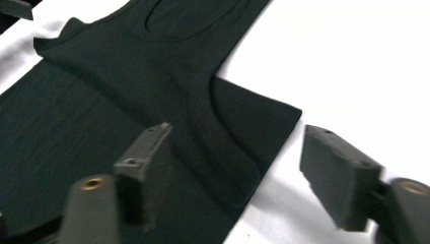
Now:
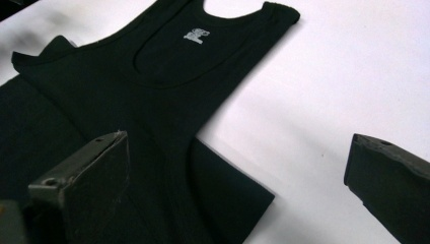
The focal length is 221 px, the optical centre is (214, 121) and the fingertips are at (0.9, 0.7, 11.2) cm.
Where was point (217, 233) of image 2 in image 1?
[248, 151]
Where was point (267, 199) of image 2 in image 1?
[295, 115]
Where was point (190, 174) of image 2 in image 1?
[214, 105]
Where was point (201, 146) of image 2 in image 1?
[222, 81]
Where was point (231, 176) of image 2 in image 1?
[255, 100]
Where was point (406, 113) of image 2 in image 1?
out of view
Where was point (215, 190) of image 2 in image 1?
[241, 115]
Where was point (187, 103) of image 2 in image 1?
[203, 48]
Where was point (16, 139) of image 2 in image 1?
[49, 112]
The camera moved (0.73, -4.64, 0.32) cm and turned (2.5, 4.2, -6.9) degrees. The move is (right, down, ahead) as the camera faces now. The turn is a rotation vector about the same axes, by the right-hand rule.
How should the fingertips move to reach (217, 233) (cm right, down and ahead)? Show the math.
Match in image 1: (248, 151)
Lens distortion: small
Corrected for the turn = (248, 151) rotated by (-2.5, -4.2, 6.9) degrees = (227, 163)
Shift in y = 163 - 233 = -70 px
Pixels from centre = 163 - 121 = 42 px
Depth = (focal length · move down - pixels from centre · move ahead) / shift = (221 · (-4.64) - 42 · 0.32) / (-70) = (-1025.44 - 13.44) / (-70) = -1038.88 / (-70) = 14.8 cm
Right of the camera = (x - centre x) · depth / focal length = (217 - 214) · 14.8 / 221 = 0.2 cm
Down from the camera = (y - centre y) · depth / focal length = (233 - 121) · 14.8 / 221 = 7.5 cm
Offset = (right, down, depth) - fingertips = (0.2, 7.5, 14.8) - (0.9, 0.7, 11.2) = (-0.7, 6.8, 3.6) cm
Would closing now pinch that exact spot? no
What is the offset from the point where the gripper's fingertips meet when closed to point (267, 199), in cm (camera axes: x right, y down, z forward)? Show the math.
Match in image 1: (295, 115)
Lens distortion: small
Corrected for the turn = (295, 115) rotated by (-2.5, -4.2, 6.9) degrees = (277, 133)
Shift in y = 133 - 199 = -66 px
Pixels from centre = 133 - 121 = 12 px
Depth = (focal length · move down - pixels from centre · move ahead) / shift = (221 · (-4.64) - 12 · 0.32) / (-66) = (-1025.44 - 3.84) / (-66) = -1029.28 / (-66) = 15.6 cm
Right of the camera = (x - centre x) · depth / focal length = (267 - 214) · 15.6 / 221 = 3.7 cm
Down from the camera = (y - centre y) · depth / focal length = (199 - 121) · 15.6 / 221 = 5.5 cm
Offset = (right, down, depth) - fingertips = (3.7, 5.5, 15.6) - (0.9, 0.7, 11.2) = (2.8, 4.8, 4.4) cm
Would closing now pinch that exact spot? no
